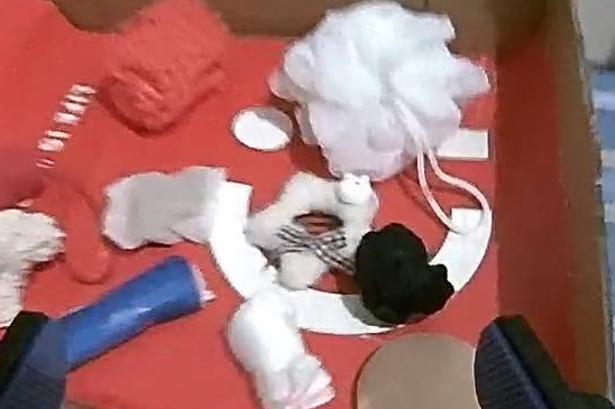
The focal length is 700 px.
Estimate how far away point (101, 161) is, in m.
0.368
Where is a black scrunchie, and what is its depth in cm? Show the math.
Location: (402, 277)
Edge pixels: (376, 229), (418, 320)
Apparent span = sqrt((418 - 376)^2 + (320 - 229)^2) = 100 px
Physical span ≈ 4.2 cm
Distance from the camera = focal length * physical span / apparent span = 700 * 4.2 / 100 = 29.4 cm
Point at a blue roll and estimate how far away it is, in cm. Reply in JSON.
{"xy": [144, 310], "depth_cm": 28.4}
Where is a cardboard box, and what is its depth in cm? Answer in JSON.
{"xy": [581, 103], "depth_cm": 26.7}
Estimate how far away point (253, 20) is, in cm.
42.4
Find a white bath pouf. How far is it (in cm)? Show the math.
Location: (379, 86)
Edge pixels: (304, 136), (453, 34)
Apparent span = sqrt((453 - 304)^2 + (136 - 34)^2) = 181 px
Physical span ≈ 8.7 cm
Distance from the camera = focal length * physical span / apparent span = 700 * 8.7 / 181 = 33.6 cm
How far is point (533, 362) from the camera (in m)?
0.094
